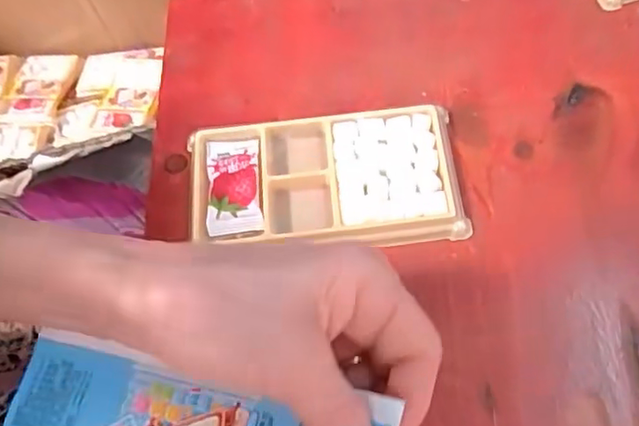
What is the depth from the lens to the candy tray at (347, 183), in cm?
28.3
